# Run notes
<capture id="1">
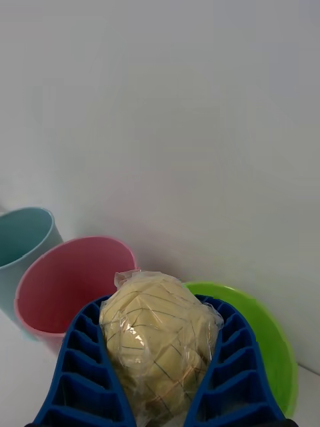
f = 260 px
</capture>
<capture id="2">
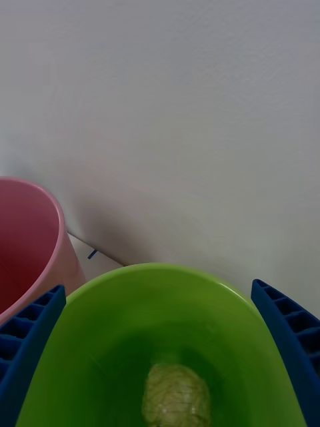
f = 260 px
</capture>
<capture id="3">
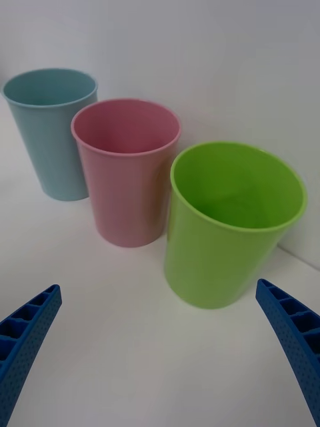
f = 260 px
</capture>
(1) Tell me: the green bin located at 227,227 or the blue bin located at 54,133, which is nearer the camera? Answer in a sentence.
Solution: Measured from the camera, the closer of the green bin located at 227,227 and the blue bin located at 54,133 is the green bin.
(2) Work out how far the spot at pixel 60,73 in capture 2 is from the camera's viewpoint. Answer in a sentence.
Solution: The image puts the spot at pixel 60,73 in capture 2 at a depth of 27.0 cm.
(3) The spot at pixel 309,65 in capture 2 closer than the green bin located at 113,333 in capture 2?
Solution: Yes.
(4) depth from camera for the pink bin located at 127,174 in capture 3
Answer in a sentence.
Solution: The depth at the pink bin located at 127,174 in capture 3 is 37.7 cm.
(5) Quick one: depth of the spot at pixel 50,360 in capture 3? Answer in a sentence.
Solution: The z-distance from the camera to the spot at pixel 50,360 in capture 3 is 37.0 cm.
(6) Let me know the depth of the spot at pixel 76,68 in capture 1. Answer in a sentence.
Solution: The z-distance from the camera to the spot at pixel 76,68 in capture 1 is 38.9 cm.
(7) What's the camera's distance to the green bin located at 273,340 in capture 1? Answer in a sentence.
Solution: The camera is separated from the green bin located at 273,340 in capture 1 by 27.6 cm.
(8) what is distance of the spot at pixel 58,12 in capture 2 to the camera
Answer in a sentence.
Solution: The camera's distance to the spot at pixel 58,12 in capture 2 comes out to 22.9 cm.
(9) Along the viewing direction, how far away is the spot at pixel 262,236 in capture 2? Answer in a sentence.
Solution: The z-distance from the camera to the spot at pixel 262,236 in capture 2 is 25.7 cm.
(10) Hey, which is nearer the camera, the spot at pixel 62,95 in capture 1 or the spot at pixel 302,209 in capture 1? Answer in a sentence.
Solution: From the camera's viewpoint, the closer of the spot at pixel 62,95 in capture 1 and the spot at pixel 302,209 in capture 1 is the spot at pixel 302,209 in capture 1.
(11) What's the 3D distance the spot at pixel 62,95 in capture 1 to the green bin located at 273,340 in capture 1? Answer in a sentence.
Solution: The green bin located at 273,340 in capture 1 lies at a distance from the spot at pixel 62,95 in capture 1 of about 46.6 cm.
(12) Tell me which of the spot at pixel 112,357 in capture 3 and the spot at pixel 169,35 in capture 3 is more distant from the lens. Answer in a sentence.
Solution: Of the two, the spot at pixel 112,357 in capture 3 and the spot at pixel 169,35 in capture 3, the farther is the spot at pixel 169,35 in capture 3.
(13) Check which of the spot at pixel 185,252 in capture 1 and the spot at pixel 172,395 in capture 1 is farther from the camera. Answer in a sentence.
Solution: Checking the spot at pixel 185,252 in capture 1 against the spot at pixel 172,395 in capture 1, the farther from the camera turns out to be the spot at pixel 185,252 in capture 1.
